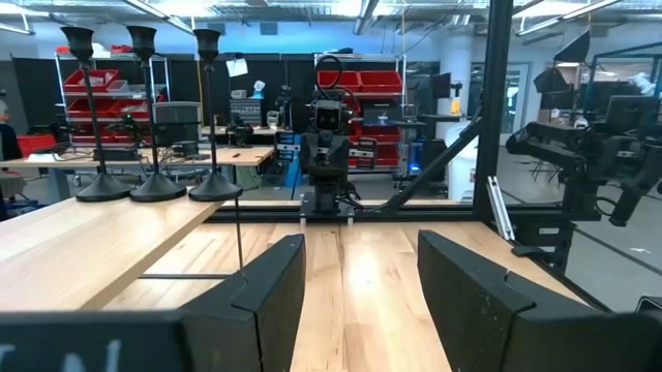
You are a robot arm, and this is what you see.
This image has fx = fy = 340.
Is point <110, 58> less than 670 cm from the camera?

Yes.

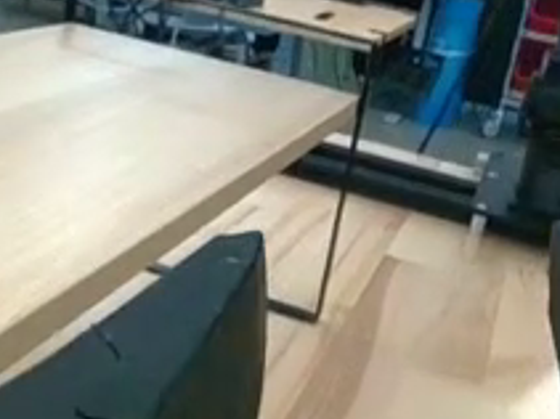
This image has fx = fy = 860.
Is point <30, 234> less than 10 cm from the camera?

No.

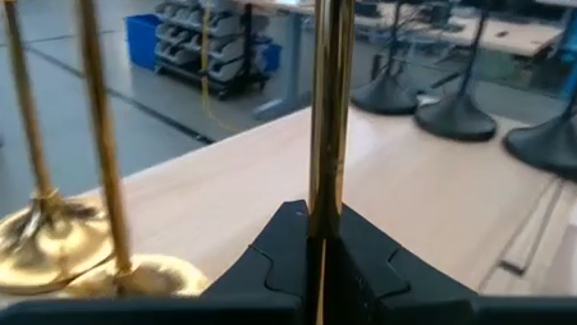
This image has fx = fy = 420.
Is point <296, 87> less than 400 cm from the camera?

Yes.

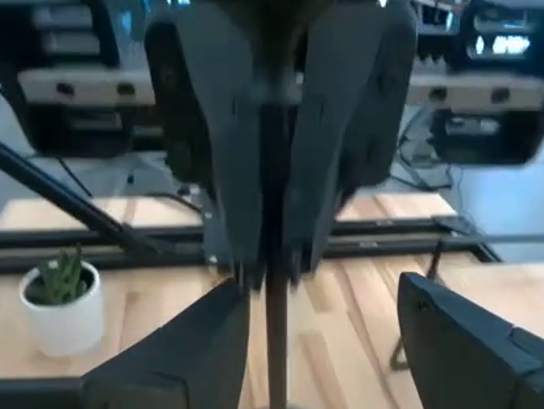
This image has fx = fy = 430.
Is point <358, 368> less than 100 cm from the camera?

Yes.

